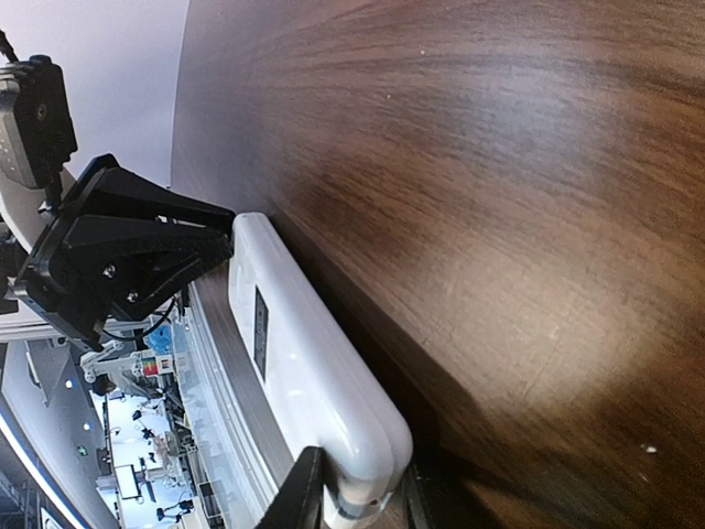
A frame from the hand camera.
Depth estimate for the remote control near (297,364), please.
approximately 10.0 cm
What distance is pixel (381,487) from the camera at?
approximately 7.8 cm
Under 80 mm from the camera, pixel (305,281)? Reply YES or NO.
NO
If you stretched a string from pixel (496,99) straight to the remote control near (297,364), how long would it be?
approximately 8.2 cm
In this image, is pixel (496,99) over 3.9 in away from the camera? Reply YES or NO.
NO
